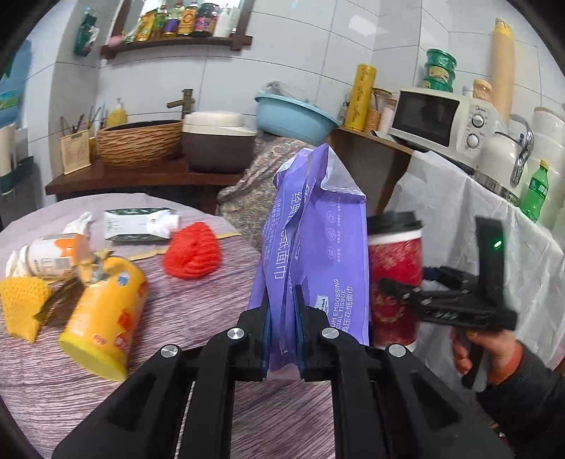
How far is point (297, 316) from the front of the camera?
0.306ft

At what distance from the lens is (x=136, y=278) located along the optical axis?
0.185 metres

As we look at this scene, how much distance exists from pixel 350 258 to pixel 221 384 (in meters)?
0.126

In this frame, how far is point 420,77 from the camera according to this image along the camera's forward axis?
0.628m

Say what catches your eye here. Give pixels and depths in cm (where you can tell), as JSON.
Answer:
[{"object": "small can", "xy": [53, 254]}, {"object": "wipes pack", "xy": [141, 222], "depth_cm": 27.1}, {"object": "purple tissue wrapper", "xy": [311, 240], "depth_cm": 15.2}, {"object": "purple-clothed table", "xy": [198, 311], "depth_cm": 22.6}, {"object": "white-draped counter", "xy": [459, 219], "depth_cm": 42.8}, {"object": "yellow foam net", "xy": [21, 304]}]

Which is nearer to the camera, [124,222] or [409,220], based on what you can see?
[409,220]

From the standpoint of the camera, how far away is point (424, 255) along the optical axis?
51.4 centimetres

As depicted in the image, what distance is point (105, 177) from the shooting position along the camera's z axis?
1.661ft

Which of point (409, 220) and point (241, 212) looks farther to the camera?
point (241, 212)

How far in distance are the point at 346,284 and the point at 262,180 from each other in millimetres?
577

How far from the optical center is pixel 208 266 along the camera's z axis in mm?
267

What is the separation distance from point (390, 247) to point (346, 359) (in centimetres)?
17.5

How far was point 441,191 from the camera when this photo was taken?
47.7cm

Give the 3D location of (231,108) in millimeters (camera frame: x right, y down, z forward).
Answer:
(-254, -624, 900)

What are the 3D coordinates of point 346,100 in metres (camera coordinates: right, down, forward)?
(0.350, -0.756, 0.993)

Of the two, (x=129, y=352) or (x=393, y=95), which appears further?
(x=393, y=95)

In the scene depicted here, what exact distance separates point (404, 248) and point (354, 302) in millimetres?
111

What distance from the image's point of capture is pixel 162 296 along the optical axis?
22.8 cm
